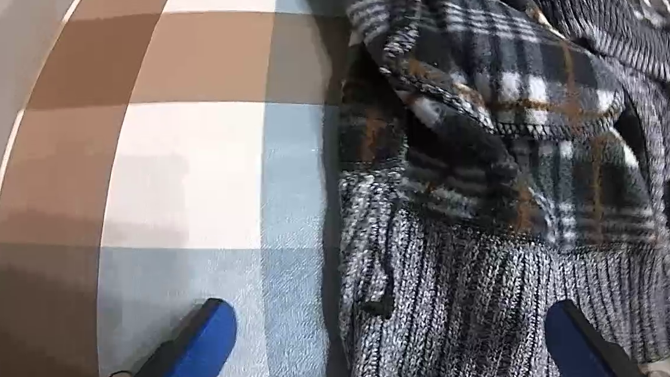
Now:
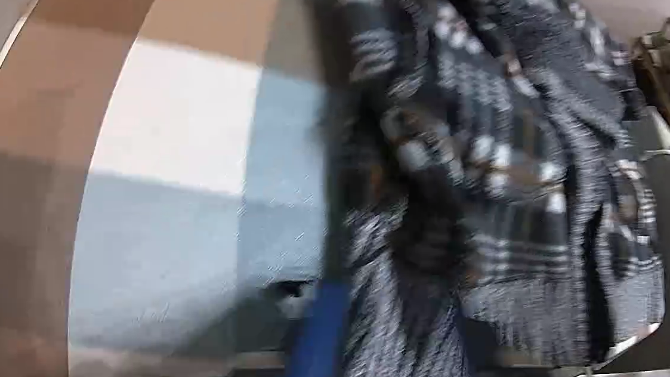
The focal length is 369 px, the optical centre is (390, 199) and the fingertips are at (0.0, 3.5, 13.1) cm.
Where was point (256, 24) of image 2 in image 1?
[254, 53]
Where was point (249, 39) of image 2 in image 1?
[249, 72]
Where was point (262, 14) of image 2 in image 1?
[259, 41]
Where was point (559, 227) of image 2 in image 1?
[633, 185]
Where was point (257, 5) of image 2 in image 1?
[252, 34]
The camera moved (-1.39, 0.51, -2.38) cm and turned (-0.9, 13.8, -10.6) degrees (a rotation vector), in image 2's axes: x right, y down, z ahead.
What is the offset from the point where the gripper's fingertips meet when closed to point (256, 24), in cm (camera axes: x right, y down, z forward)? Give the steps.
Same point in image 1: (254, 53)
Lens distortion: too large to triangulate
Depth by eye ~ 14.1 cm
Right of the camera ~ -5.9 cm
Down from the camera ~ -7.7 cm
Offset = (right, down, depth) - fingertips = (-5.9, -7.7, 14.1) - (0.0, 3.5, 13.1) = (-5.9, -11.2, 1.0) cm
Would the fingertips close on that exact spot? no
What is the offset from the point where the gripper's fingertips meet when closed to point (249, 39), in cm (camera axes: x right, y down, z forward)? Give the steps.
Same point in image 1: (249, 72)
Lens distortion: too large to triangulate
Depth by eye ~ 13.7 cm
Right of the camera ~ -6.0 cm
Down from the camera ~ -6.8 cm
Offset = (right, down, depth) - fingertips = (-6.0, -6.8, 13.7) - (0.0, 3.5, 13.1) = (-6.0, -10.3, 0.6) cm
Would the fingertips close on that exact spot? no
